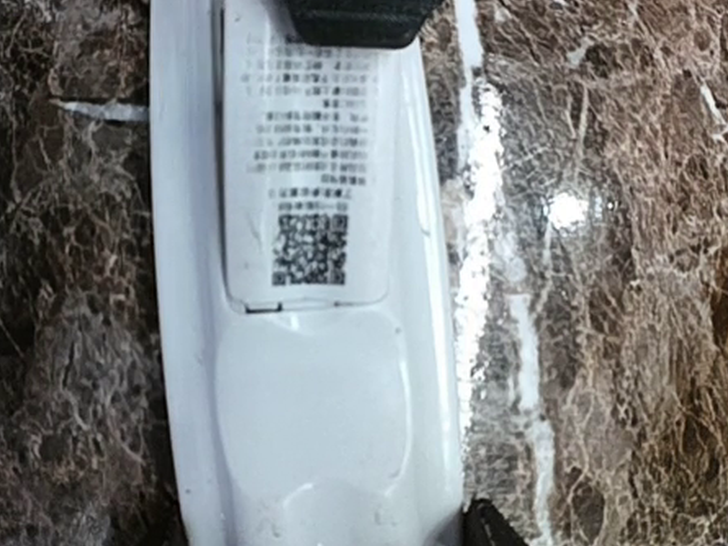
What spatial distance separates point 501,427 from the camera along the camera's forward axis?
0.109 metres

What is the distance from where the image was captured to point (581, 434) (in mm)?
112

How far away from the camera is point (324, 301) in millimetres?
82

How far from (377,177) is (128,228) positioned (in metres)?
0.050

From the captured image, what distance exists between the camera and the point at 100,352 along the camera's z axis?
96 millimetres

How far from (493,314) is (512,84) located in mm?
50

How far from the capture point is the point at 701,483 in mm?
117

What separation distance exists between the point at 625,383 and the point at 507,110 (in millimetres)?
65

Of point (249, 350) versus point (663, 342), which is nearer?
point (249, 350)

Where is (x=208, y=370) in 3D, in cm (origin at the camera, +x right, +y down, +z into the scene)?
(-2.3, 1.5, 8.2)

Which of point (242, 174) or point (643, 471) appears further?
point (643, 471)

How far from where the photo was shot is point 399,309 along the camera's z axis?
0.085m

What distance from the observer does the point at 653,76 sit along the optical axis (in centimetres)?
12.3

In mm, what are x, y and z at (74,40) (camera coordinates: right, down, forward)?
(-60, -48, 99)

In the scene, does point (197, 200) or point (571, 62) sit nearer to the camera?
point (197, 200)

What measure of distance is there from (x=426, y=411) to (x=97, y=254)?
0.216 ft

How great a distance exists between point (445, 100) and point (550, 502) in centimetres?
8.8

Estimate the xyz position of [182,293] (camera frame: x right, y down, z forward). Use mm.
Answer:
(-28, 3, 84)

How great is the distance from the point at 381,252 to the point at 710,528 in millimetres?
118

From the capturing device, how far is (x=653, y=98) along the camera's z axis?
122 mm

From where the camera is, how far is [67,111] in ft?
0.322
